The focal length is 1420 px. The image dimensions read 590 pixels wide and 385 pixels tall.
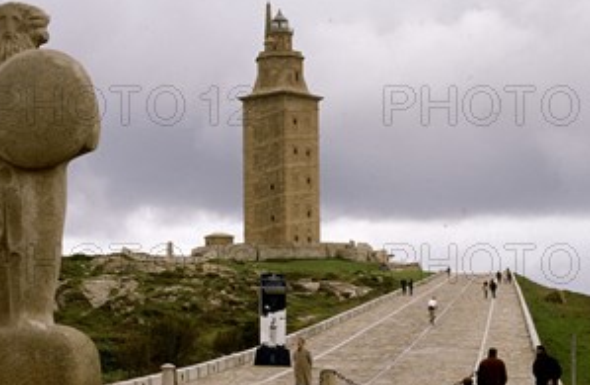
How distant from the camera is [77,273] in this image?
67.5 m

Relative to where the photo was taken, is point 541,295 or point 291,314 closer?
point 291,314

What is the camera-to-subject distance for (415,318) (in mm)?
52070

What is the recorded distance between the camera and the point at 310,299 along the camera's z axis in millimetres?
68453

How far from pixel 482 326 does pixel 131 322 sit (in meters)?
13.1

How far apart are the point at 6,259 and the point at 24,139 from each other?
1293mm

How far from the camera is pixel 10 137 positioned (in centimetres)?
1380

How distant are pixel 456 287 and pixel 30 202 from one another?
59.3 m

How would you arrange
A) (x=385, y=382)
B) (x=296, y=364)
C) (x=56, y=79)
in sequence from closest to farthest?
(x=56, y=79) < (x=296, y=364) < (x=385, y=382)

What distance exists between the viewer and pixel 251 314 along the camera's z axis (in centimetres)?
5903

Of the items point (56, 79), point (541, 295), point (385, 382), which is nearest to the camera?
point (56, 79)

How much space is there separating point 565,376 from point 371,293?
31.9m

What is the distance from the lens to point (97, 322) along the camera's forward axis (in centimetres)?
5303

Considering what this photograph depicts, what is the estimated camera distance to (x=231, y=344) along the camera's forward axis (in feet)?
148

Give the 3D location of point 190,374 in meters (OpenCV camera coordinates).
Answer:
(-2.34, 4.07, 31.91)

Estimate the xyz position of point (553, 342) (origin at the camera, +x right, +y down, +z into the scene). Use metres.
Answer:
(8.36, 4.86, 47.20)

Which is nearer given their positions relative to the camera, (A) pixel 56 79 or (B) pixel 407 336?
(A) pixel 56 79

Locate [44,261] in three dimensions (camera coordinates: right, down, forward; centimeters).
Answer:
(-252, 70, 1418)

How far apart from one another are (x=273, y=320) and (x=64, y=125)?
72.5 feet

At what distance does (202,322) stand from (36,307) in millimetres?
40231

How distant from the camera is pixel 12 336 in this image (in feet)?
45.5

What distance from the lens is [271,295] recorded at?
113 ft
